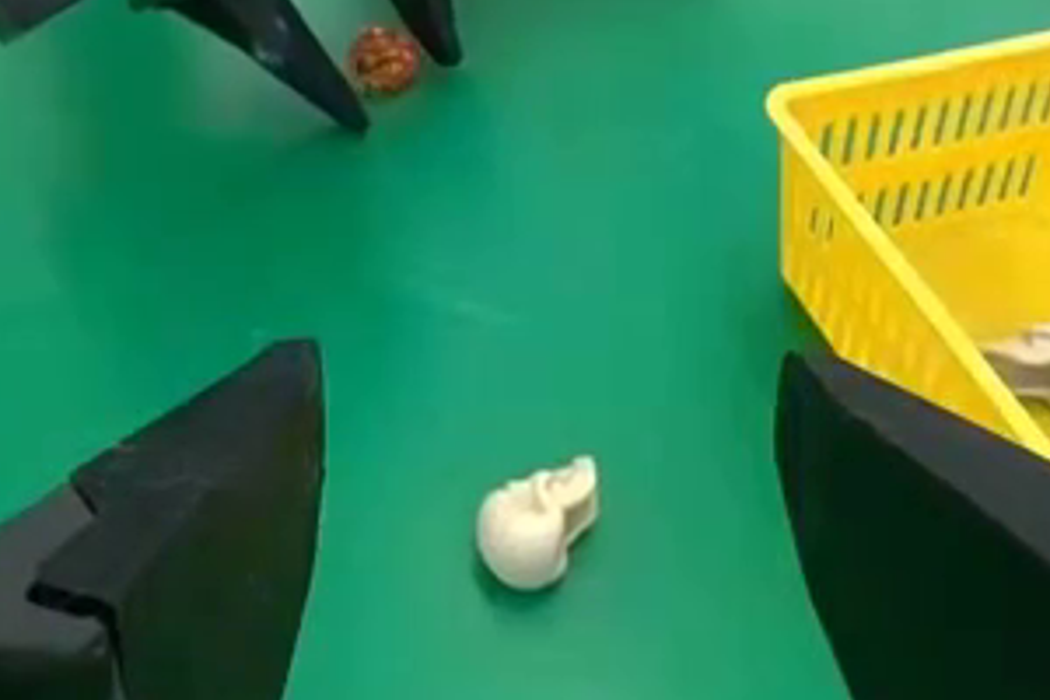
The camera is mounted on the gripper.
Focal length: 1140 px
The width of the cream skull seen at (540, 519) is 2.8 centimetres.
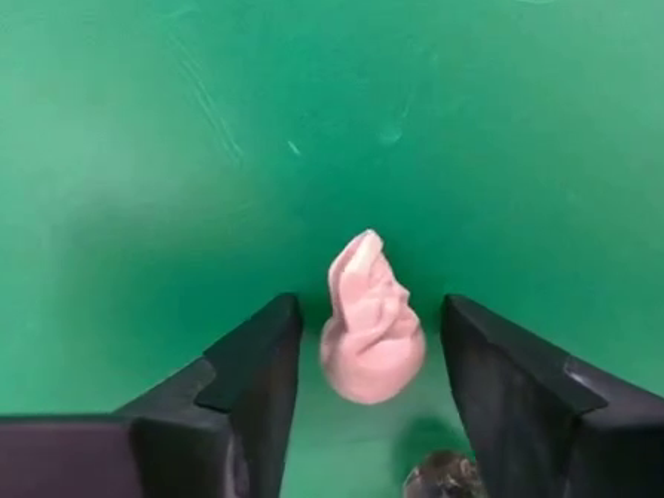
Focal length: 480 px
The width of the pale pink trinket seen at (369, 327) is 1.9 centimetres.
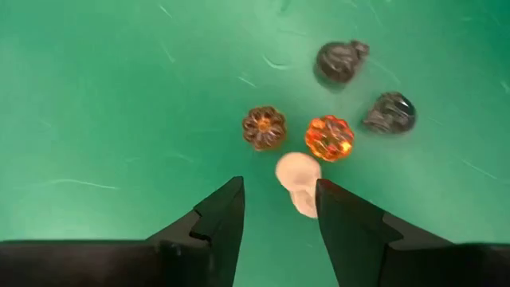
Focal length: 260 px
The width of the brown pumpkin seen at (264, 127) is 1.9 centimetres.
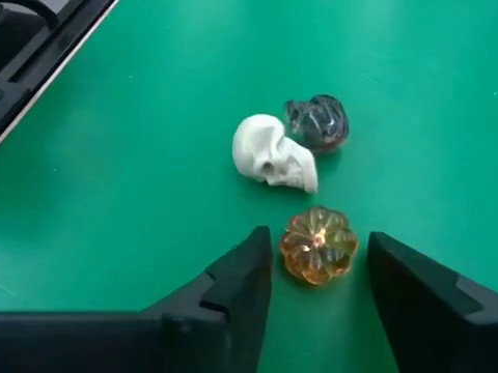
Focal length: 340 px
The width of the white skull seen at (270, 153) is 2.8 centimetres.
